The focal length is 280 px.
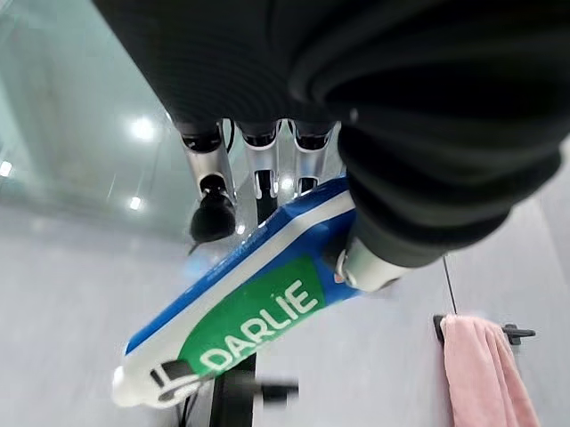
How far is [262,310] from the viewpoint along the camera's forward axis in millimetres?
104

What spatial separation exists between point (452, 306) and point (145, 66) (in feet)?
2.643

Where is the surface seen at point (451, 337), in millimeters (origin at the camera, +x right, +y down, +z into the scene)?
(345, 233, 605)

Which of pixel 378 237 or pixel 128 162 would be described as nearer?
pixel 378 237

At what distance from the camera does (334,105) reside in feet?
0.201

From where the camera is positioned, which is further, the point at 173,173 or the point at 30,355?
the point at 173,173

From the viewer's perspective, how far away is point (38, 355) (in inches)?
11.84

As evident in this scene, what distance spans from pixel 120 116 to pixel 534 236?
4.551 ft

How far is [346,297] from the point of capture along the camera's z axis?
11.1cm

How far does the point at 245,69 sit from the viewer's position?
0.220 ft

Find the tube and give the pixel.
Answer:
(240, 328)

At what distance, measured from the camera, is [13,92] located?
36.3 cm

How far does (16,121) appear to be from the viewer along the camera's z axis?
0.357 m

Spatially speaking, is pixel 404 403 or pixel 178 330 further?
pixel 404 403

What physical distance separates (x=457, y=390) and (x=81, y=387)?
62.7cm

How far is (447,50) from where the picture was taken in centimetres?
4.3

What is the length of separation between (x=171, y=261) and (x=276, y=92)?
379 mm

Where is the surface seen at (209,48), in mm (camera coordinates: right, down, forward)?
(-18, -40, 61)
